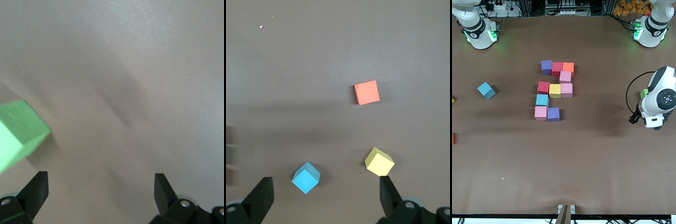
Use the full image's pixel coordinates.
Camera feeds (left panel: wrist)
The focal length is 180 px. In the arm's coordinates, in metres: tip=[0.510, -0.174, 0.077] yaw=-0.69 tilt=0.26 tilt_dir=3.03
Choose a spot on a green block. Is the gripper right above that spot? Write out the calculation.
Green block: pixel (8, 134)
Going straight down, the gripper lands at: (119, 146)
Offset right in the image ≈ -0.119 m
Offset up in the image ≈ 0.030 m
Image right, in the arm's axes = (cos(yaw), sin(yaw)) = (cos(-0.69), sin(-0.69)) = (0.771, -0.637)
Image up, in the arm's axes = (-sin(yaw), cos(yaw)) = (0.637, 0.771)
Move = offset right × image right + offset up × image up = -0.119 × (0.771, -0.637) + 0.030 × (0.637, 0.771) = (-0.073, 0.099) m
New position = tip + move = (0.510, -0.174) + (-0.073, 0.099) = (0.437, -0.075) m
Distance to move = √((-0.073)² + 0.099²) = 0.123 m
Lined up (within 0.02 m)? 0.123 ≥ 0.02, so no
